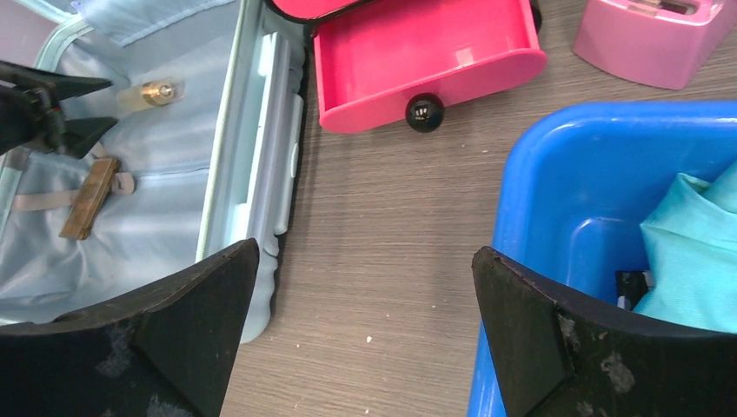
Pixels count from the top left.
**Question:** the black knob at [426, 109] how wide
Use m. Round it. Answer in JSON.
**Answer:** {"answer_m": 0.03}

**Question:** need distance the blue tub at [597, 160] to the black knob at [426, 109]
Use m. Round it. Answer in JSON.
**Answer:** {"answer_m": 0.12}

